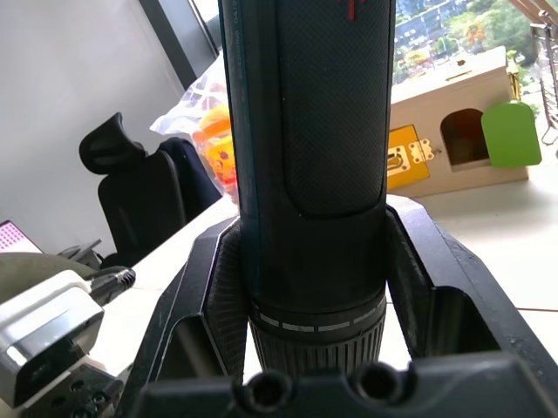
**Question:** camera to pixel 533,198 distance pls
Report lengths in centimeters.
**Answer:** 34.2 cm from the camera.

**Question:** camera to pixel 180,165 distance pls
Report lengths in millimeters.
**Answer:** 1004 mm, roughly.

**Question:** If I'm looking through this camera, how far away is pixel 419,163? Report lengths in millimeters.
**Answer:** Its depth is about 401 mm.

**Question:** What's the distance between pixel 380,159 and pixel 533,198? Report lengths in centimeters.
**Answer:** Approximately 35.9 cm.

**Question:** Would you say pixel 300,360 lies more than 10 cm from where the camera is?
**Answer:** No.

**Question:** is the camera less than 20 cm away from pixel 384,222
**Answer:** Yes.

